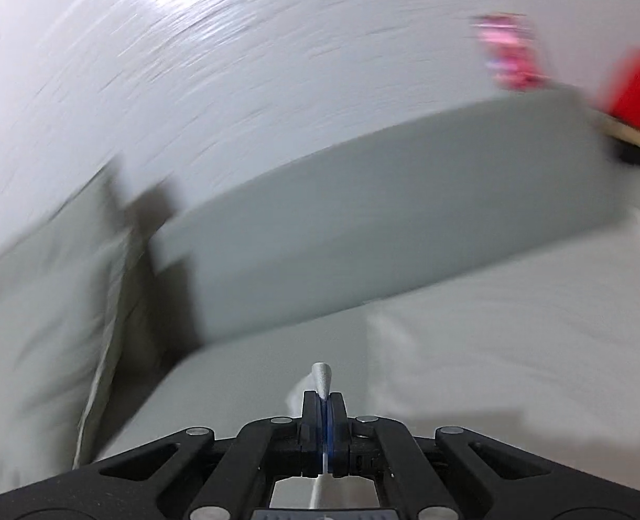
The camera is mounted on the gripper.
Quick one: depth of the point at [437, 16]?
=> 571 mm from the camera.
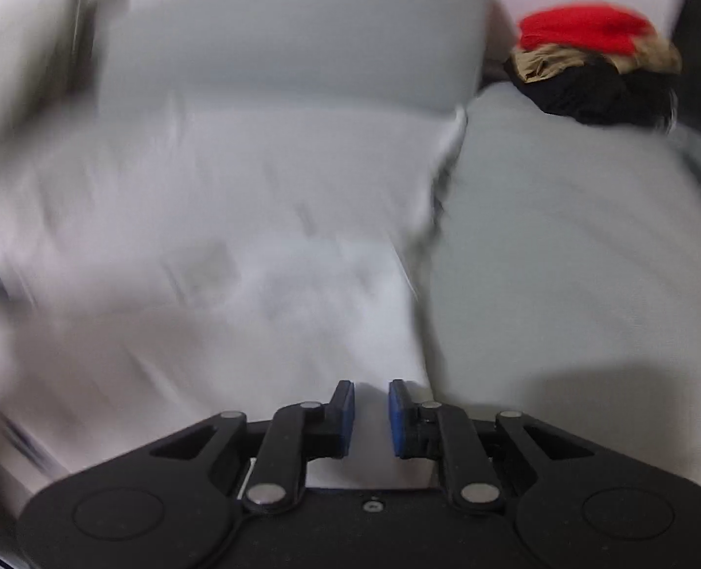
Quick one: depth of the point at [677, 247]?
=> 178 mm from the camera.
